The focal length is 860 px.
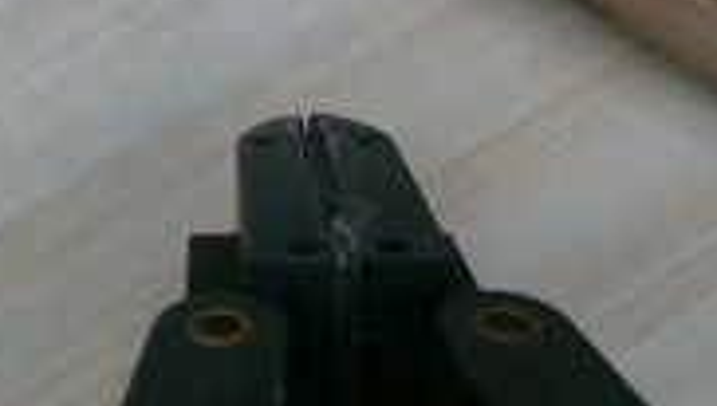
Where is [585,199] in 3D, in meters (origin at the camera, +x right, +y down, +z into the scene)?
(0.039, -0.001, 0.158)

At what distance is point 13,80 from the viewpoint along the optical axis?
0.469 ft

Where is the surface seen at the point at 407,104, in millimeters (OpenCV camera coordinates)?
(8, -18, 154)

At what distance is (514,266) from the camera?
0.515 feet

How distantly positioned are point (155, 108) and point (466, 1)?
0.192 feet

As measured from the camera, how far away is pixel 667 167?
0.160 meters

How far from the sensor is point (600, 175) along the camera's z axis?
0.158m

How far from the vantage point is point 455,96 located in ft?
0.507

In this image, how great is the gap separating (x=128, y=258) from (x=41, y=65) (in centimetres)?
3.7

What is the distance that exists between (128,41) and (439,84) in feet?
0.183

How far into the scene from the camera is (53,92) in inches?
5.67

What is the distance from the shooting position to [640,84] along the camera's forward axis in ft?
0.520

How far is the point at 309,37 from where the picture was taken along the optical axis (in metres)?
0.151

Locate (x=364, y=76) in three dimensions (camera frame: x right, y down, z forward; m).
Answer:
(0.001, -0.023, 0.152)

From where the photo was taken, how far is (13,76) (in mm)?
143
